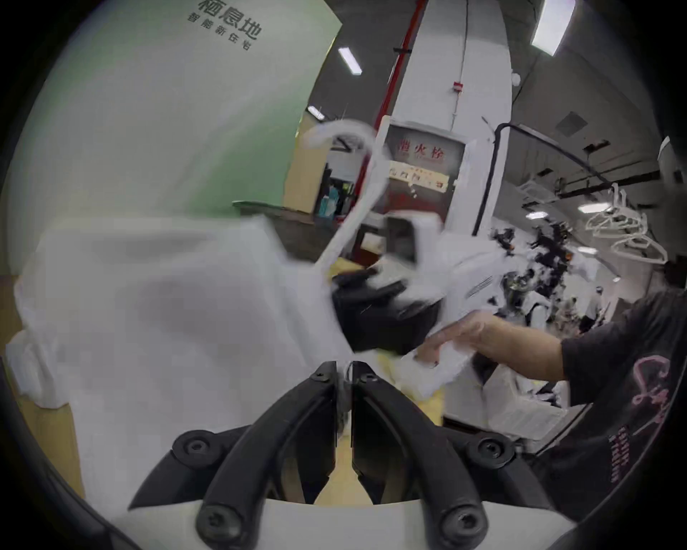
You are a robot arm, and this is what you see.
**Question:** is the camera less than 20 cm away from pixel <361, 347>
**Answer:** yes

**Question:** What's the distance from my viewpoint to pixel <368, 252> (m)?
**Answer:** 1.451 m

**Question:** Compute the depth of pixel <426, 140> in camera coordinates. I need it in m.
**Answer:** 1.128 m

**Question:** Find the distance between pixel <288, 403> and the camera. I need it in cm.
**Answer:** 6.9 cm

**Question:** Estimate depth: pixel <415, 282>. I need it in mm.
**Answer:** 143 mm

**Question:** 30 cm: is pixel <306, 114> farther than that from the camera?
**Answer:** yes

